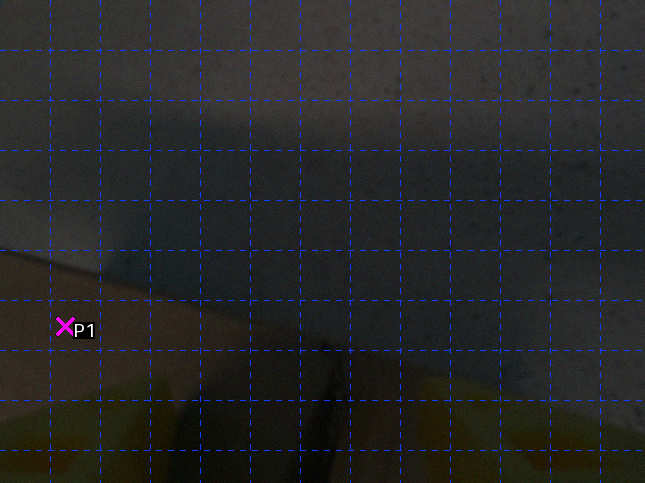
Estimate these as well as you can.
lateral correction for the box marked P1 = Left
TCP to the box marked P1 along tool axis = 4 cm
